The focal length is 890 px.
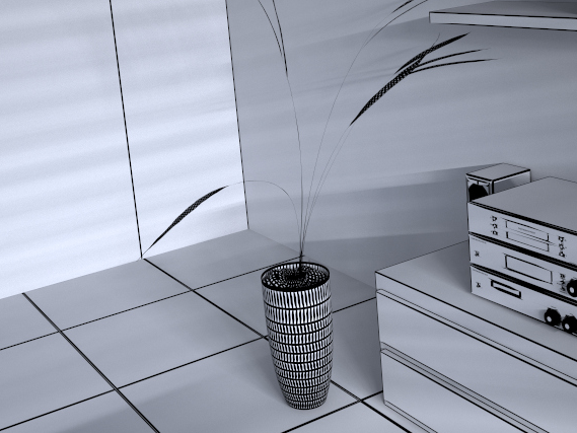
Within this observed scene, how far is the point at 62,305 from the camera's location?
12.9 ft

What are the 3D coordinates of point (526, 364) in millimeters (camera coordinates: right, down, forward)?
(589, 361, 2311)

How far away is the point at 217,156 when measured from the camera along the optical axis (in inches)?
177

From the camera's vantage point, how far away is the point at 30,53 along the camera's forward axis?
3.85m

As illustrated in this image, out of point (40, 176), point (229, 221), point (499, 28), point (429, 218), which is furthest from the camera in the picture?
point (229, 221)

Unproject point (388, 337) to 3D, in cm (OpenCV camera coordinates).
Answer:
(30, 36, 280)

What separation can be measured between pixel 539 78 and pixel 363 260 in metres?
1.32

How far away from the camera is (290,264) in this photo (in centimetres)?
297

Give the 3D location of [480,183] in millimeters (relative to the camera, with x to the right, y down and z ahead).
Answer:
(605, -109, 2865)

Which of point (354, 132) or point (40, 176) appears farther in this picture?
point (40, 176)

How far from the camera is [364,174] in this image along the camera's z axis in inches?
145

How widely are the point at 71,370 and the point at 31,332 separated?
44 centimetres

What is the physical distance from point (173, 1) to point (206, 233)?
3.87 ft

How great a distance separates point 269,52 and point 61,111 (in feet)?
3.25

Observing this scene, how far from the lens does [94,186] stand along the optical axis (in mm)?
4166

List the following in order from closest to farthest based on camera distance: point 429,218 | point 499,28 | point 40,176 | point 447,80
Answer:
point 499,28 < point 447,80 < point 429,218 < point 40,176

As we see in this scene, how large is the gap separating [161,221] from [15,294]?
768 millimetres

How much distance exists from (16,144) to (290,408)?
179 centimetres

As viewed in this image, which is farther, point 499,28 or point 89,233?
point 89,233

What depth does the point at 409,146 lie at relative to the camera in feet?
11.2

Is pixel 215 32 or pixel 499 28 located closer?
pixel 499 28

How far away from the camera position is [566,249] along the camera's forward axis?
88.3 inches

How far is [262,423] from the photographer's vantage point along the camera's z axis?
291cm
